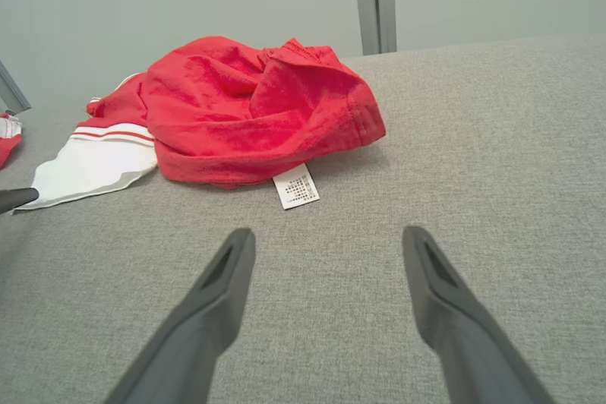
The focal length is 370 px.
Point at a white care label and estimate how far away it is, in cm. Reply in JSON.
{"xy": [293, 181], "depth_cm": 26.7}
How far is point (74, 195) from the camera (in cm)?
31.6
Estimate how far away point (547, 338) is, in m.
0.170
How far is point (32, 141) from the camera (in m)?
0.440
